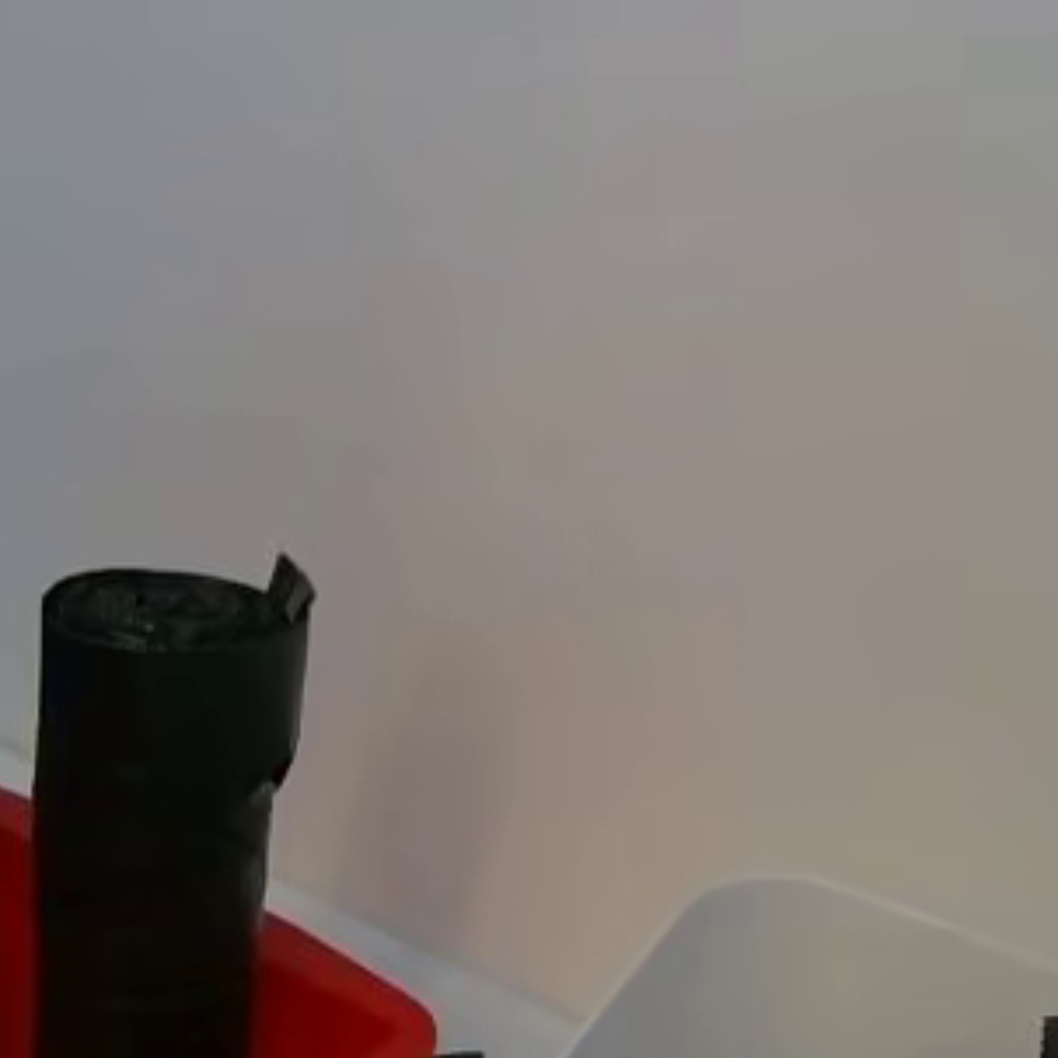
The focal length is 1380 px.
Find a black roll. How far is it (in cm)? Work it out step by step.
Position in the image: (169, 668)
Opposite edges: (40, 904), (259, 914)
Size in the image = √((259 − 40)² + (914 − 904)²) = 219 px
Actual size ≈ 4.4 cm
Depth = focal length × actual size / size in the image = 1380 × 4.4 / 219 = 27.7 cm
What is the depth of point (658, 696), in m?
0.39
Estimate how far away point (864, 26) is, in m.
0.30
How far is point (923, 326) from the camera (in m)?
0.32
